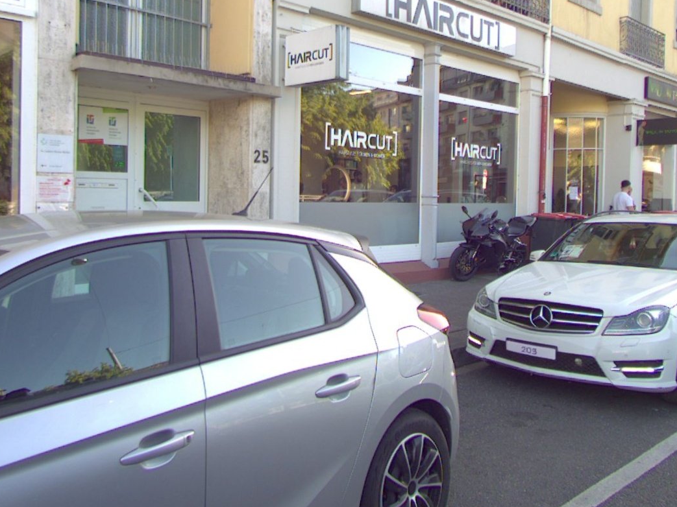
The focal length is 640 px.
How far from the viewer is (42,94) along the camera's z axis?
5738 mm

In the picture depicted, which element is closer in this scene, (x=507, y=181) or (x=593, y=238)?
(x=593, y=238)

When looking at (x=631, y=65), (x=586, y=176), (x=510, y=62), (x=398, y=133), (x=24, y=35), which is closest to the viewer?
(x=24, y=35)

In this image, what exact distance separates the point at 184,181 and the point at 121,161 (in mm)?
1505

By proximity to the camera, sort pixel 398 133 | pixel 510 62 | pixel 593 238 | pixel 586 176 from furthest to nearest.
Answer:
pixel 586 176, pixel 510 62, pixel 398 133, pixel 593 238

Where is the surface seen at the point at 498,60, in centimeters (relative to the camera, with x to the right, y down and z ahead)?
(285, -334, 1159)

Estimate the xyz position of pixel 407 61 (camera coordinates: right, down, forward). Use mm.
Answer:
(1100, -2977, 10283)

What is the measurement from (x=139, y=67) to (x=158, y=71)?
8.8 inches

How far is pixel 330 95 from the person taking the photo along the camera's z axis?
15.6m

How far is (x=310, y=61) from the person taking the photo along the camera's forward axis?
7.49m

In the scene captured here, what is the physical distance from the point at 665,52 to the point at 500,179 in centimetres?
734

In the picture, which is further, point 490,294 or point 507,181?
point 507,181

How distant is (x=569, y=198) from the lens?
15877mm

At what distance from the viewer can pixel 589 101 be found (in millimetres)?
15602

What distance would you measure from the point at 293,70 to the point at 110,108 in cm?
223

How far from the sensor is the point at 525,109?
12254 mm

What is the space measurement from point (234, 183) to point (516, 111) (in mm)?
6729

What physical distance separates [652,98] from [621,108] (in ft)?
3.15

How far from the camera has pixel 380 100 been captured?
53.5 feet

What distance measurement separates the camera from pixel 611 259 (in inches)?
235

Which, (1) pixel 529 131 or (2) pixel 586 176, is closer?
(1) pixel 529 131

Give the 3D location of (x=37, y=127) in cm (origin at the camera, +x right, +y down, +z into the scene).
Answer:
(-284, -114, 577)

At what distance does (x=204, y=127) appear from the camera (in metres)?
8.09
